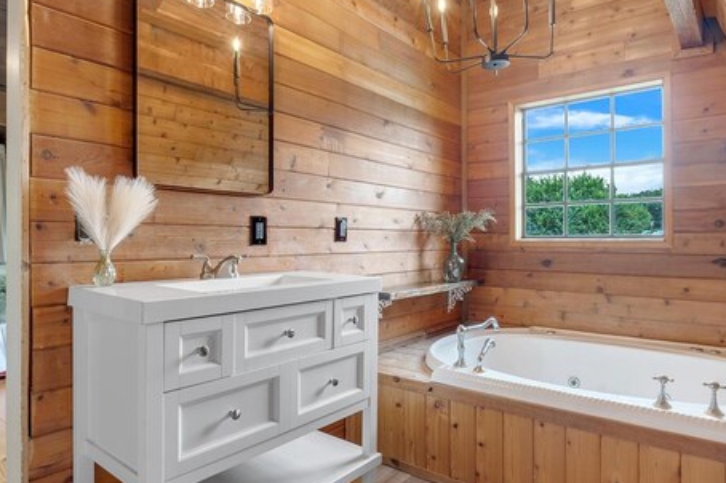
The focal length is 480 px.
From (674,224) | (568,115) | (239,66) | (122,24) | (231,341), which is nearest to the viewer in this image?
(231,341)

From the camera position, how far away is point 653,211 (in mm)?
2621

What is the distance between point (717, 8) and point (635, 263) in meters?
1.31

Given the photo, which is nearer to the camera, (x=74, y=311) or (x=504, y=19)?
(x=74, y=311)

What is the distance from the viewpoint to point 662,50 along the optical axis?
247 cm

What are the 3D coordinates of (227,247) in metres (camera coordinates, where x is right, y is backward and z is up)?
(-0.53, -1.99, -0.02)

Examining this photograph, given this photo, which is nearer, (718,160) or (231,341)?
(231,341)

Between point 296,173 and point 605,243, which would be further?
point 605,243

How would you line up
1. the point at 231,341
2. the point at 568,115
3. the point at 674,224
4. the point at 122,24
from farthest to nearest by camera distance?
the point at 568,115 > the point at 674,224 > the point at 122,24 > the point at 231,341

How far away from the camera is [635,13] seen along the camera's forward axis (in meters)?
2.56

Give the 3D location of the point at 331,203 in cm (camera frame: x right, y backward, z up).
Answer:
(-14, -241, 18)

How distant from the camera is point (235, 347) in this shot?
1425 mm

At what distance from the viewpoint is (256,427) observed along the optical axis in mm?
1499

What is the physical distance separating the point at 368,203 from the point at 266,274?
774mm

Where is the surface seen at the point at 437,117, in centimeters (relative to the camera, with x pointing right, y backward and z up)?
(49, -308, 79)

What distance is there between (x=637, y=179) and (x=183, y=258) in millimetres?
2435

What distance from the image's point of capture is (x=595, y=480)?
166 centimetres

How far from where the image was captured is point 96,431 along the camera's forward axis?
1.46 m

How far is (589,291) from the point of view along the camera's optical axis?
274 centimetres

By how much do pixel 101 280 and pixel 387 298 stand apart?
4.16 ft

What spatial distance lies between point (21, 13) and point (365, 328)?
4.72 feet

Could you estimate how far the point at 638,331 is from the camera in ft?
8.44

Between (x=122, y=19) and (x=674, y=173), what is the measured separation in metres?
2.60
